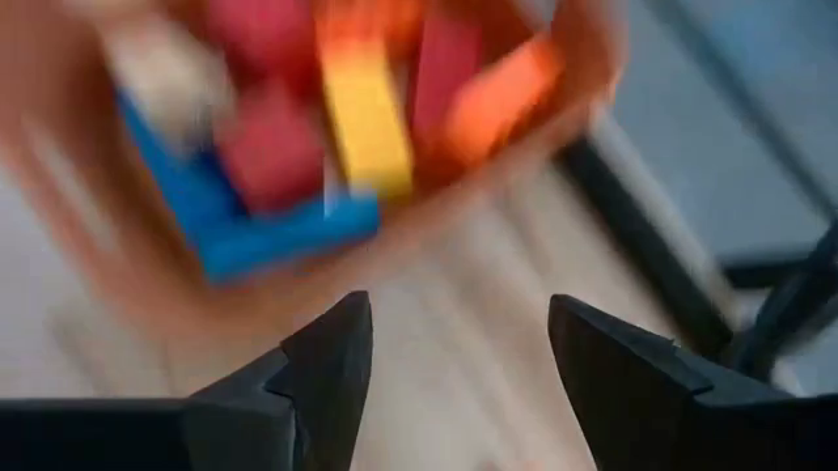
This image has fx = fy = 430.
How long is the wooden block at 368,122 in actual size? Use a full sentence.
Measured along its longest side, the wooden block at 368,122 is about 7.2 cm.
The wooden block at 368,122 width? Use a full sentence.
To grasp the wooden block at 368,122, the gripper must open about 3.0 cm.
Please compute the straight-line distance between the wood block at 170,72 and the wooden block at 368,122. Use a full sentence.
The direct distance between the wood block at 170,72 and the wooden block at 368,122 works out to 7.8 cm.
Order the red block at 269,143 and the wooden block at 368,122 by distance to the camera: which is closest? Use a full sentence.
For the red block at 269,143 versus the wooden block at 368,122, closer to the camera is the red block.
